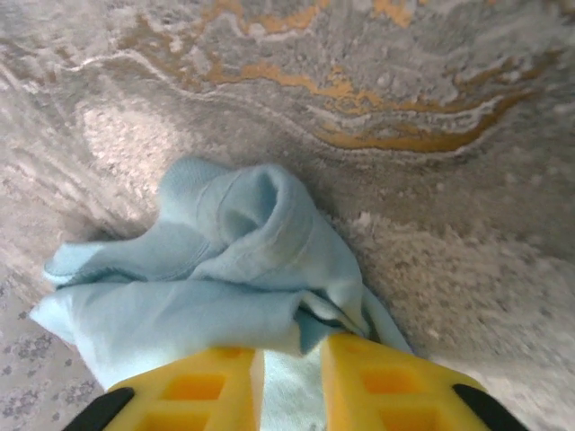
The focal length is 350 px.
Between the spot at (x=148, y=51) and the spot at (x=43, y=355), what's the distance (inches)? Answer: approximately 27.9 inches
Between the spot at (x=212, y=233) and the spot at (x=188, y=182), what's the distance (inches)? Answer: approximately 0.6 inches
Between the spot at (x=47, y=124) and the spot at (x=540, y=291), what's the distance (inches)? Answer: approximately 6.4 inches
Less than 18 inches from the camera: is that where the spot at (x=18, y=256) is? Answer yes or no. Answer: yes
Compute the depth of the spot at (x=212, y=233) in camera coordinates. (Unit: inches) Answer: approximately 3.7 inches
